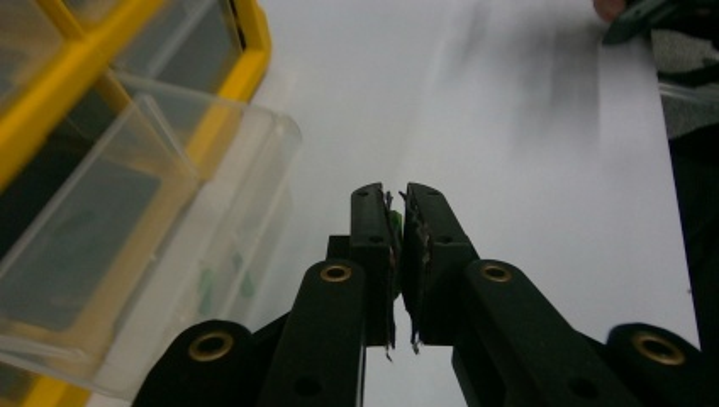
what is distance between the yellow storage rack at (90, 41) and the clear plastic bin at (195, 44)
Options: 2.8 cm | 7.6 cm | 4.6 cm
7.6 cm
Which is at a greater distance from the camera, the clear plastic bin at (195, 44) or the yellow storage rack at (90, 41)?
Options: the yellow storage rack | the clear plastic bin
the clear plastic bin
